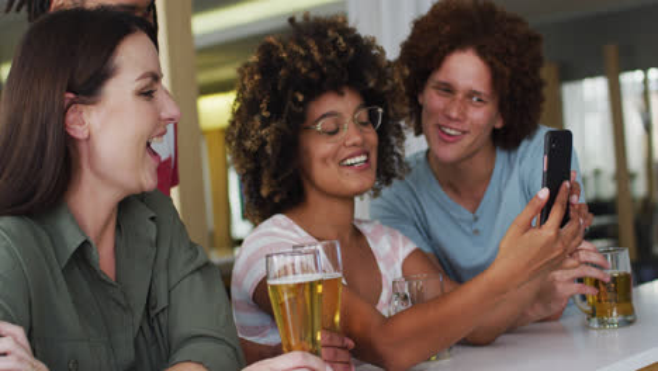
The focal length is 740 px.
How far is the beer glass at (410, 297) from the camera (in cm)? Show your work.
Edge pixels: (419, 274), (427, 361)
Physical size: about 18.9 cm
Size in the image = sqrt((427 - 419)^2 + (361 - 274)^2) = 87 px
Distance = focal length * physical size / size in the image = 740 * 18.9 / 87 = 160.8 cm
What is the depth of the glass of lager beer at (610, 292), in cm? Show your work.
Edge pixels: (606, 247), (606, 328)
Physical size: about 19.3 cm
Size in the image = 328 - 247 = 81 px
Distance = focal length * physical size / size in the image = 740 * 19.3 / 81 = 176.3 cm
